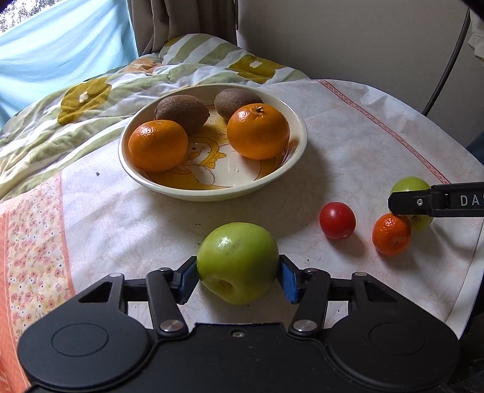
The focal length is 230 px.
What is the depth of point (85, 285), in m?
0.157
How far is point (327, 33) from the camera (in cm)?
67.8
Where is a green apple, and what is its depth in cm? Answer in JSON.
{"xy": [237, 259], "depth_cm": 12.0}
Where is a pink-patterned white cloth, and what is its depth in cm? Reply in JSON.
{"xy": [84, 225], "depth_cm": 19.1}
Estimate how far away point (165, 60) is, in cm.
90.2
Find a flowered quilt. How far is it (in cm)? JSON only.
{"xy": [81, 118], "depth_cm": 61.0}
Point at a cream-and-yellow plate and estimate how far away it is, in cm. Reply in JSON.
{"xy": [214, 172], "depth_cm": 22.1}
